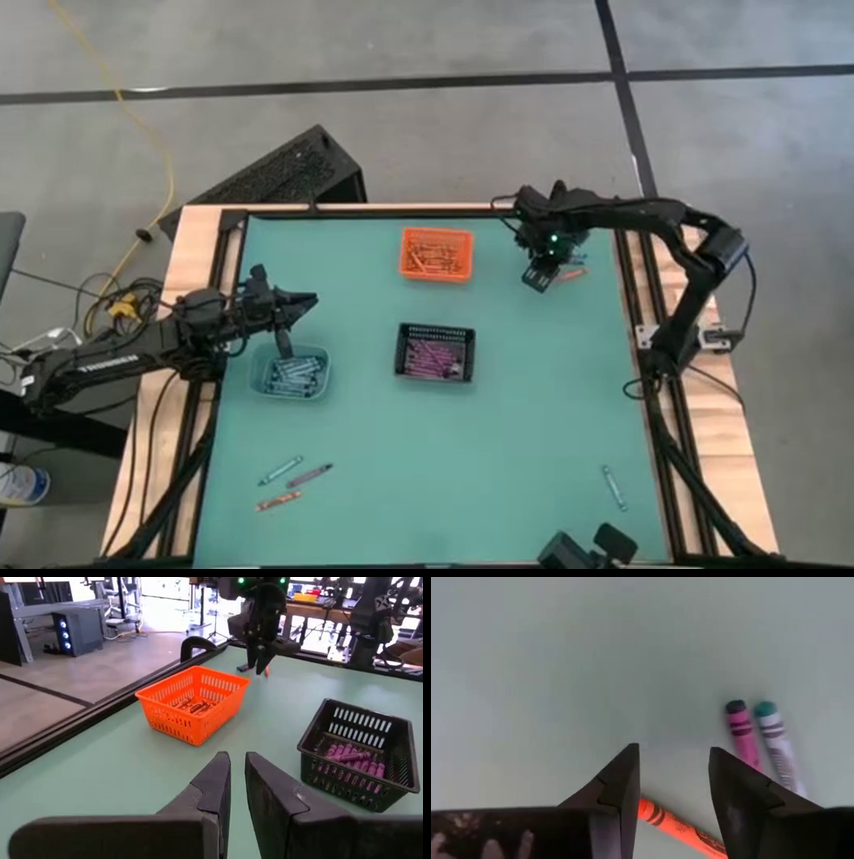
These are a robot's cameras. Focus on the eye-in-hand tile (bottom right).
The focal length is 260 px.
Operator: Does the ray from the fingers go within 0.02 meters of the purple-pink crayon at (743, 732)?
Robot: No.
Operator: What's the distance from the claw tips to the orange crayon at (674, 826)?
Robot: 0.049 meters.
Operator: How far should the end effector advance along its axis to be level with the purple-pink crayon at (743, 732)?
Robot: 0.019 meters.
